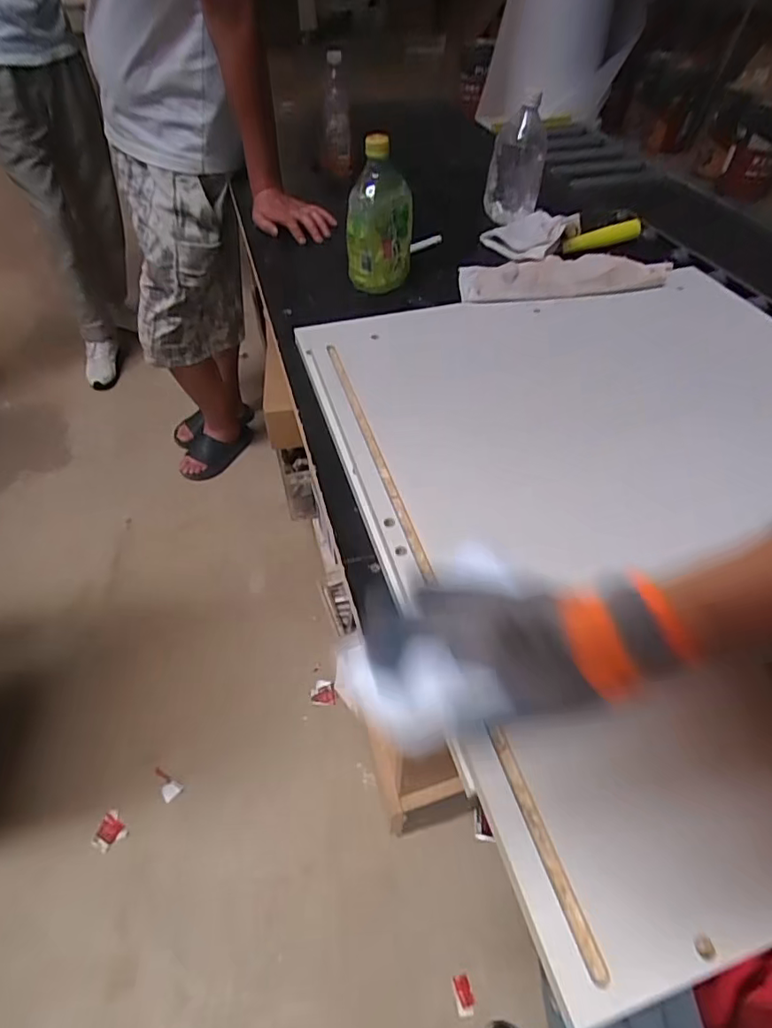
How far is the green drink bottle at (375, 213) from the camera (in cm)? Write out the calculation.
Opposite edges: (379, 132), (379, 295)
Real size ~ 22.5 cm
Size in pixels = 295 - 132 = 163 px
Focal length ~ 530 px
Depth = focal length * real size / size in pixels = 530 * 22.5 / 163 = 73.2 cm
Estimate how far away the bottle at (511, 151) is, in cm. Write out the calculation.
Opposite edges: (532, 94), (505, 225)
Real size ~ 23.1 cm
Size in pixels = sqrt((532 - 505)**2 + (225 - 94)**2) = 134 px
Depth = focal length * real size / size in pixels = 530 * 23.1 / 134 = 91.4 cm
